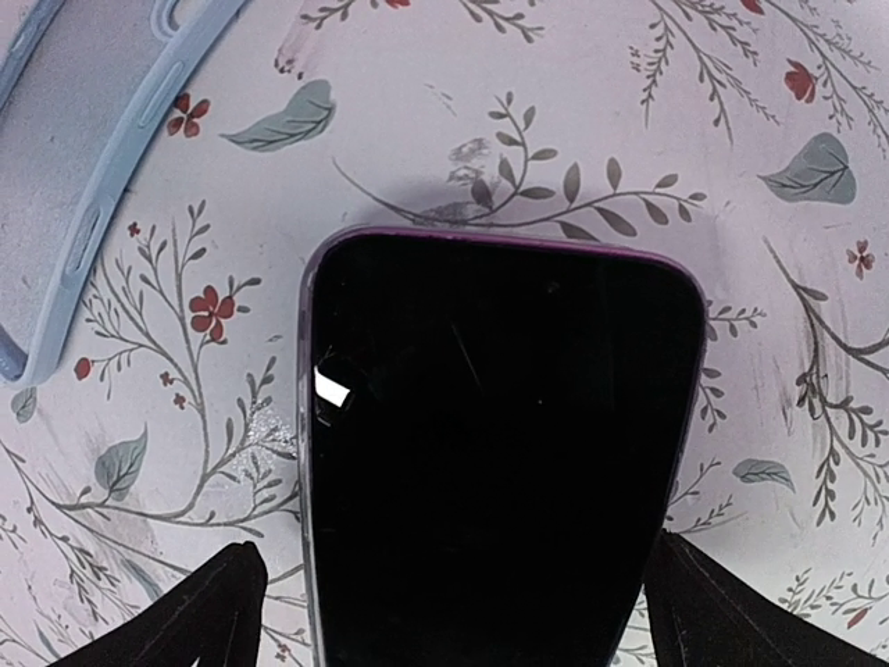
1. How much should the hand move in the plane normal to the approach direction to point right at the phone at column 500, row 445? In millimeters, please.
8 mm right and 34 mm up.
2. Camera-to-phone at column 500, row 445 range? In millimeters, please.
Roughly 82 mm from the viewpoint.
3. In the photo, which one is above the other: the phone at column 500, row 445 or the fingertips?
The phone at column 500, row 445 appears above the fingertips in the photo.
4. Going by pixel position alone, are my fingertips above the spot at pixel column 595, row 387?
No.
